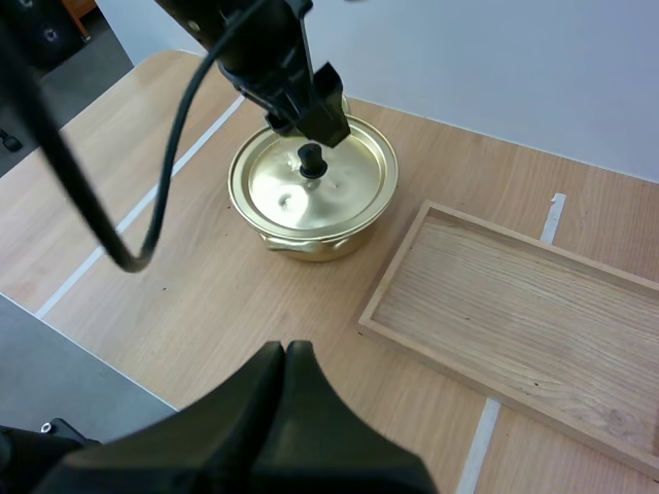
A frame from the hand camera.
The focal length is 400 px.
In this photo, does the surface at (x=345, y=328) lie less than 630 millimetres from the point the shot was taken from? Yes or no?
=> Yes.
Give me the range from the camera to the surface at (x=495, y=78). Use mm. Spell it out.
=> Four hundred forty-four millimetres.
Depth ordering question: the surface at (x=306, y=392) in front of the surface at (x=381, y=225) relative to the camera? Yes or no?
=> Yes.
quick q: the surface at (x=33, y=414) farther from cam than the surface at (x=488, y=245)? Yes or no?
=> Yes.
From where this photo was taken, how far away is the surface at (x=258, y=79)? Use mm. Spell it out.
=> Two hundred forty-seven millimetres.
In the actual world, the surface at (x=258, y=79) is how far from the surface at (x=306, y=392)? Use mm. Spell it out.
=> Two hundred fifteen millimetres.
